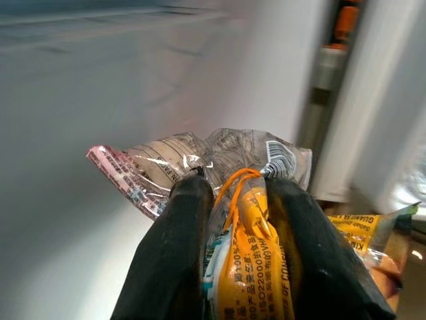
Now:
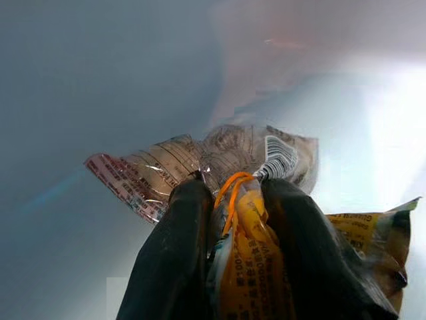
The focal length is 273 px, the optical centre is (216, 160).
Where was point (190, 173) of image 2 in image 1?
moved
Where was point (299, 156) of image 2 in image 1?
moved
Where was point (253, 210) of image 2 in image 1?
moved
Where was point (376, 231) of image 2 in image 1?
on the gripper
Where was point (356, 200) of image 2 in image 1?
hidden
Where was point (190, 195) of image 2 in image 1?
on the gripper
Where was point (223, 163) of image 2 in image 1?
moved
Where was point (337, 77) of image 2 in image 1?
hidden
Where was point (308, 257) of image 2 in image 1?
on the gripper
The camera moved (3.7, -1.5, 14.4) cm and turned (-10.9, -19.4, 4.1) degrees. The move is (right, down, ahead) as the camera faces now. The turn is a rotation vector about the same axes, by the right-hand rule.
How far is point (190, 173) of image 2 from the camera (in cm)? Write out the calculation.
Match in image 1: it moved, so can't triangulate
Depth by eye ~ 10.1 cm
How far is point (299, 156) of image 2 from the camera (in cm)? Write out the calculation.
Match in image 1: it moved, so can't triangulate
Depth by eye ~ 11.7 cm
